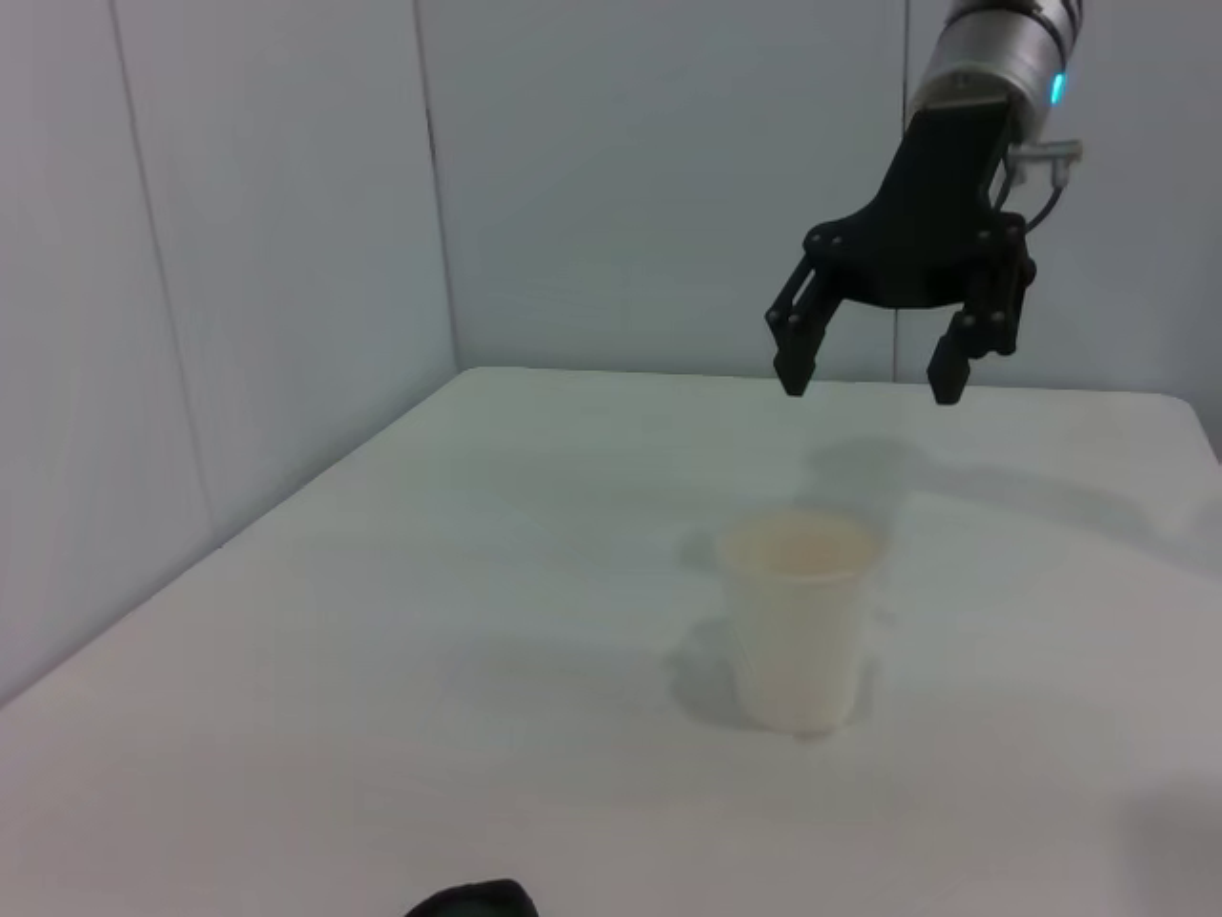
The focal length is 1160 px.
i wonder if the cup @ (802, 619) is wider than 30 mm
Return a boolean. true
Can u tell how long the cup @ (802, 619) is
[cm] 9.7 cm
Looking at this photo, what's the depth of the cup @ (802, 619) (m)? 0.476 m
